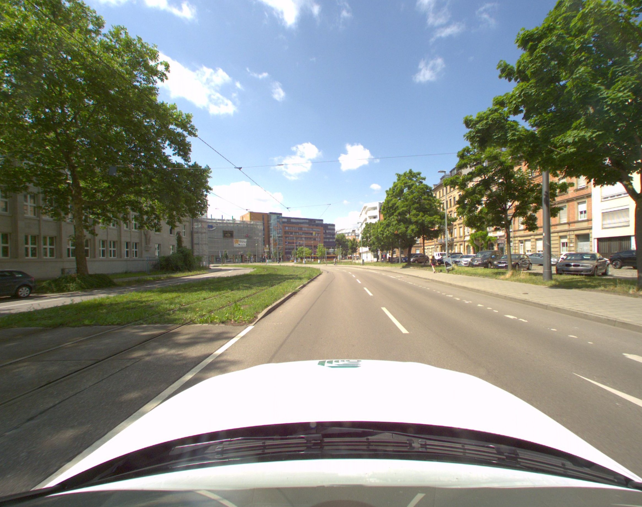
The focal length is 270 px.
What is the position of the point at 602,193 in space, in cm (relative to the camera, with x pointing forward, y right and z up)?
(2505, 2792, 584)

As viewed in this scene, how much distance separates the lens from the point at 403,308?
7.90 metres

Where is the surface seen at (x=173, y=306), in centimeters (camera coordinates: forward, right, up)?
(863, -458, -165)

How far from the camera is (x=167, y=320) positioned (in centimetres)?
671

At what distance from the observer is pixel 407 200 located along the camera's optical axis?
33.6 metres

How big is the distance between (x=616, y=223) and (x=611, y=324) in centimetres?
2843

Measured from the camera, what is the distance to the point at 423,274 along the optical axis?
70.7 ft

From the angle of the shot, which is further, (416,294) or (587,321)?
(416,294)

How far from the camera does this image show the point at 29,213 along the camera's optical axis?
79.5 feet

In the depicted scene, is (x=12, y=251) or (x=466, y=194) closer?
(x=466, y=194)

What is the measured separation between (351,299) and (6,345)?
8156 millimetres

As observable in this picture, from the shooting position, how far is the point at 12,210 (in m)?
22.9

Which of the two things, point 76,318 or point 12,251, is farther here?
point 12,251

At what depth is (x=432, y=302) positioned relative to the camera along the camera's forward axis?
29.4 ft

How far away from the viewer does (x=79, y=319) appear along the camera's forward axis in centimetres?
726

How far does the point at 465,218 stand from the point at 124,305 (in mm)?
19190

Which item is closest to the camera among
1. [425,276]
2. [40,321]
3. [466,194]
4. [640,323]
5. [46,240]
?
[640,323]

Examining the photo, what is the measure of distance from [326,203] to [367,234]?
5659cm

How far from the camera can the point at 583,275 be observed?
1337cm

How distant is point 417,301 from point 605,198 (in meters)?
30.1

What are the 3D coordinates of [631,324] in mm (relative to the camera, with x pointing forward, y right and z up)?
(5419, 6770, -1529)

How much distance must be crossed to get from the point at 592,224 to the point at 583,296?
2698 centimetres

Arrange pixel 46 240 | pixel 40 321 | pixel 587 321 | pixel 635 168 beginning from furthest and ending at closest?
pixel 46 240 → pixel 635 168 → pixel 40 321 → pixel 587 321
